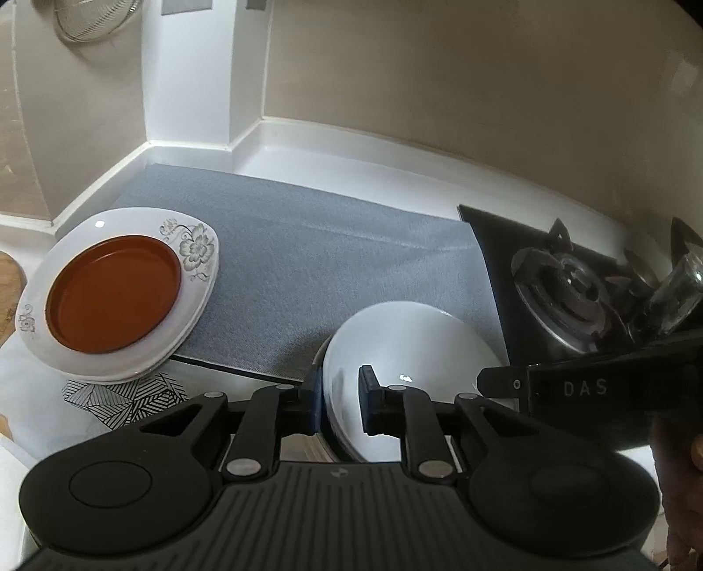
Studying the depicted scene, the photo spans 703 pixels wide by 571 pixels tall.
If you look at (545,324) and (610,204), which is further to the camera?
(610,204)

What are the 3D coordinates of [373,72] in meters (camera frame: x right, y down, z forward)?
(0.049, -0.364, 0.440)

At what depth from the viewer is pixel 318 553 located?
0.126 ft

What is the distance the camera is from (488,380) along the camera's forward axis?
16.7 centimetres

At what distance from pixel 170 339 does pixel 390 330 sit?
16.6 centimetres

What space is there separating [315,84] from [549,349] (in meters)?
0.527

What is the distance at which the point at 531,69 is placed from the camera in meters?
0.381

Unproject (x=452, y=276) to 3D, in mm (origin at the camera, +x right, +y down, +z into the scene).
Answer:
(127, -22, 367)

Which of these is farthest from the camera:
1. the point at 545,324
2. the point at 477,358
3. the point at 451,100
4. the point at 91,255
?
the point at 451,100

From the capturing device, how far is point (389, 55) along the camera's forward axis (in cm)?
41.4

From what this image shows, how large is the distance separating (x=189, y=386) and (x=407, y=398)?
0.665 ft

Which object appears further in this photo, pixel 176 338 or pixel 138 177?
pixel 138 177

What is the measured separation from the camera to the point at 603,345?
0.311 meters

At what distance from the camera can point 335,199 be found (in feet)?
1.421

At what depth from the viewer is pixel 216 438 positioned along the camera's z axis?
7.8cm

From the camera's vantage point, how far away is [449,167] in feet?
1.756

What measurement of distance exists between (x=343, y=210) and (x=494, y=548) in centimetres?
41.6

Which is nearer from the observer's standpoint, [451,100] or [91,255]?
[91,255]

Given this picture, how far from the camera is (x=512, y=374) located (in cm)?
15.2

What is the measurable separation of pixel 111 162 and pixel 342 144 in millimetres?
382

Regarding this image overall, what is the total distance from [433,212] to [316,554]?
1.601ft

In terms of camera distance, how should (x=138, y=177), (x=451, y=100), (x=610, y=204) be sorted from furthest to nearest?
(x=610, y=204) > (x=451, y=100) > (x=138, y=177)

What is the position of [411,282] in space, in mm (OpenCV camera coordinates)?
(74, -14, 352)
